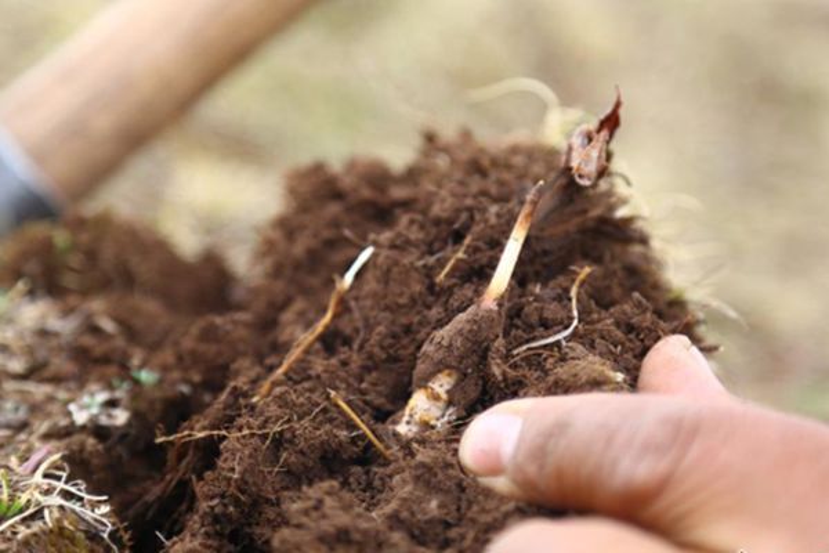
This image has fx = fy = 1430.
Query: Distance of the white shoot from the lens? Use a full sentence.
Result: The camera sees the white shoot at a depth of 268 mm.
Query: Estimate depth: the white root at (319, 325). Use a full sentence.
Result: The z-distance from the camera to the white root at (319, 325) is 289 mm.
Query: How far is point (611, 230) from where the picture was taken? Use a full sentence.
Result: The camera sees point (611, 230) at a depth of 306 mm.
Query: Taking depth into account, what's the distance between the white shoot at (513, 248) and the white root at (319, 325)? Use a full sentence.
Result: The Euclidean distance from the white shoot at (513, 248) to the white root at (319, 325) measures 46 mm.
Query: 720 mm: is point (57, 427) farther than that from the camera?
Result: no
Query: Distance of point (434, 425) from the lens? Use a full sentence.
Result: Looking through the camera, point (434, 425) is about 260 mm away.
Query: distance camera point (315, 400)
Use a full sentence.
Result: Point (315, 400) sits 269 mm from the camera.
